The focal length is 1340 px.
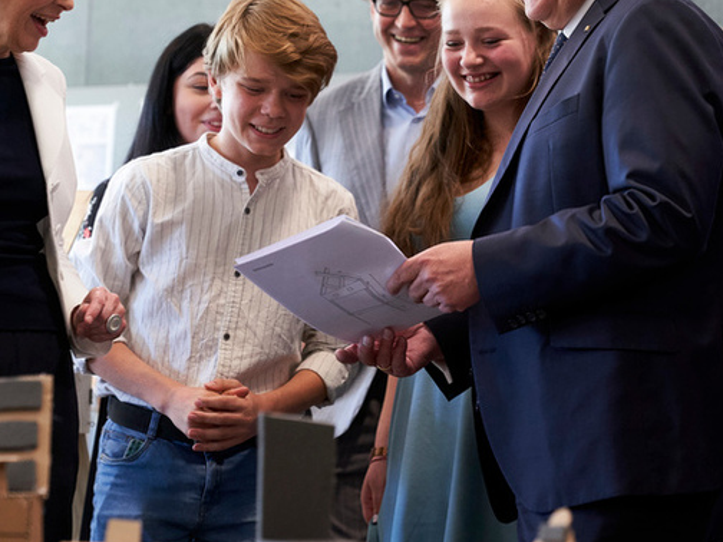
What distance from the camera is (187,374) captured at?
7.86 feet

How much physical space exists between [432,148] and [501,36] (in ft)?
0.94

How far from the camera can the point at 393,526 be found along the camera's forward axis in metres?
2.58

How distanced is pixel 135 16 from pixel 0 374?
3.91 meters

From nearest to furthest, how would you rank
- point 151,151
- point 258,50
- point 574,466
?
point 574,466 < point 258,50 < point 151,151

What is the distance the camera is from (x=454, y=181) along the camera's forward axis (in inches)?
103

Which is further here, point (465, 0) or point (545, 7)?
point (465, 0)

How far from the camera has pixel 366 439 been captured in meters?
2.83

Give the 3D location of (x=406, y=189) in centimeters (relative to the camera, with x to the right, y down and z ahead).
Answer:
(9, -16, 265)

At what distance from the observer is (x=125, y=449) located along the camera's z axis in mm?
2386

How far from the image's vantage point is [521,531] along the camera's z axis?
183cm

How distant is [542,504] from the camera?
5.73 feet

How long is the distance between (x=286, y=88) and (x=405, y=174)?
1.14ft

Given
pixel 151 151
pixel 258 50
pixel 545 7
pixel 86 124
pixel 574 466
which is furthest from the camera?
pixel 86 124

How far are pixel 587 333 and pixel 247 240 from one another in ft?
2.97

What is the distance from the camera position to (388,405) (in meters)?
2.78

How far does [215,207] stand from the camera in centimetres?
249

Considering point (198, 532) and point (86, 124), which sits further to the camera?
point (86, 124)

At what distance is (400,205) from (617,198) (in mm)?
961

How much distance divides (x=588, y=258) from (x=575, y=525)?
0.34 metres

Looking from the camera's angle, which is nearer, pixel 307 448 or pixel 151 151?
pixel 307 448

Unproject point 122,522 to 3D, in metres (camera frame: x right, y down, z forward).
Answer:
(-0.24, 0.25, 1.37)

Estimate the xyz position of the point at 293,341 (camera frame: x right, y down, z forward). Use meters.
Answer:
(-0.13, 0.13, 2.49)
